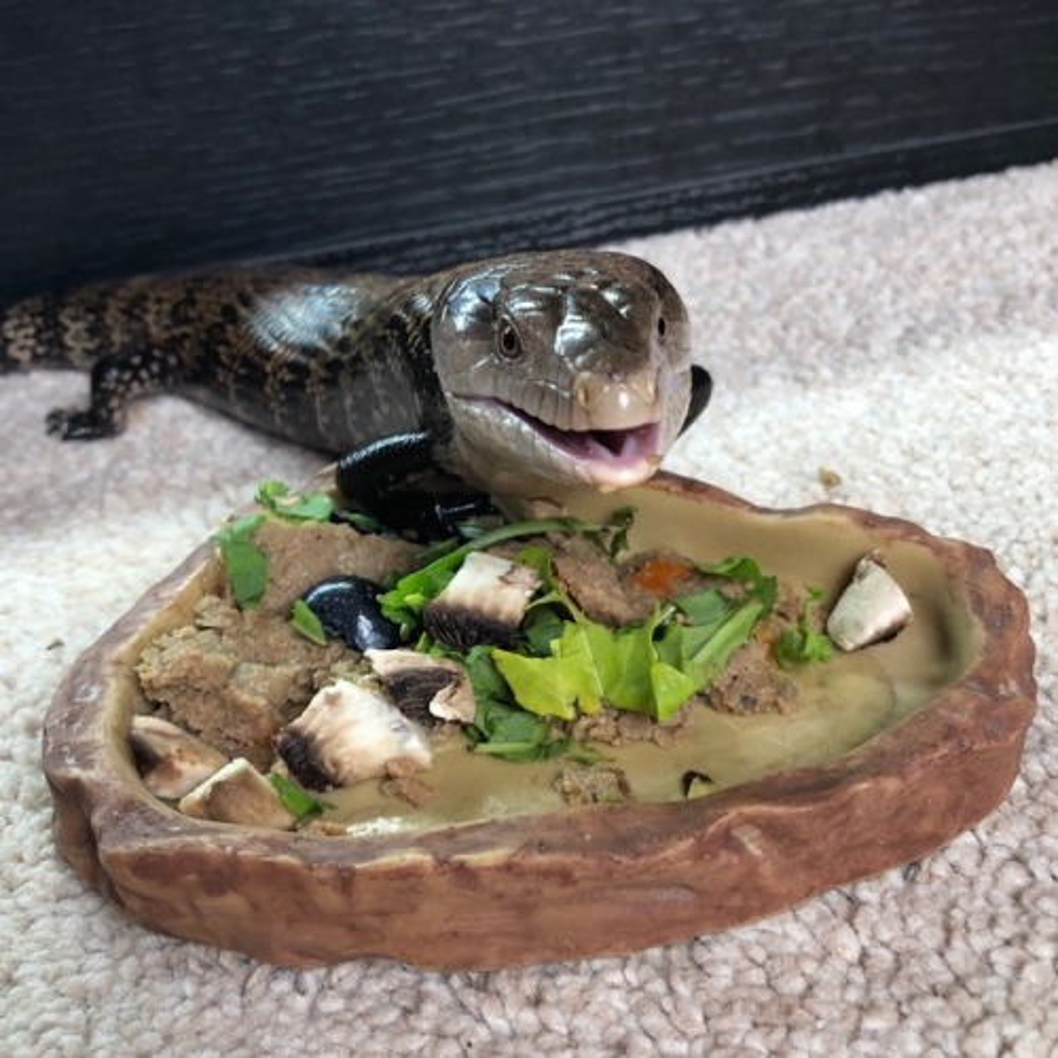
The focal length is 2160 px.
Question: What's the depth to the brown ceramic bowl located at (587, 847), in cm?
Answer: 30.3 centimetres.

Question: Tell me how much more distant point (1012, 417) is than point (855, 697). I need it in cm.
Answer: 11.6 centimetres.

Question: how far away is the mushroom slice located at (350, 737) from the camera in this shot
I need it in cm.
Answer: 33.3 centimetres.

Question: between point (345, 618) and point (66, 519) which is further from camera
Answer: Point (66, 519).

